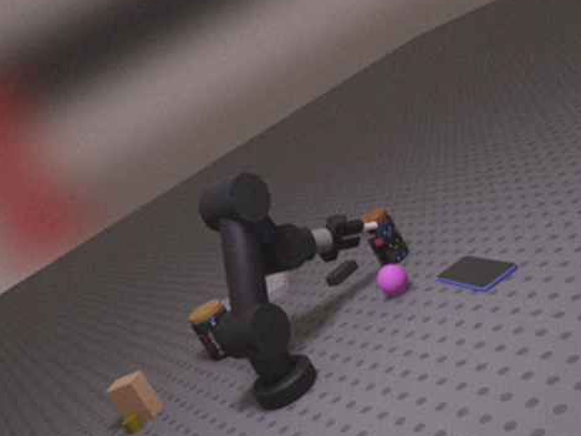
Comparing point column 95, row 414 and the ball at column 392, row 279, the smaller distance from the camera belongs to the ball at column 392, row 279.
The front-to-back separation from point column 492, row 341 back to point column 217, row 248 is 5.3 feet.
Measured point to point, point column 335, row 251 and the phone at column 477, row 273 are 0.9 feet apart.
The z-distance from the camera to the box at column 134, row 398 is 4.5 feet.
